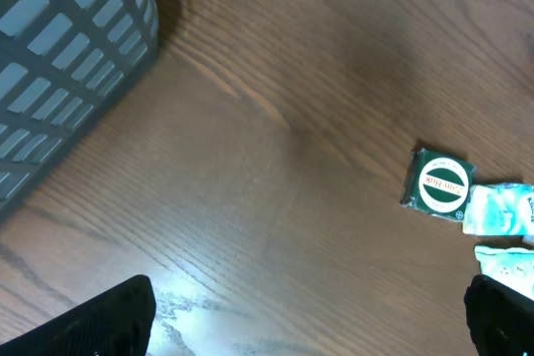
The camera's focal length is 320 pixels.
### Is the teal packet at 500,214 leftward or rightward of the gripper?
Right.

### Is the green packet at 438,179 leftward or rightward of the gripper?
Right.

### How far forward along the approach axis does the teal packet at 500,214 sit relative to the gripper's fingertips?
~21.2cm.

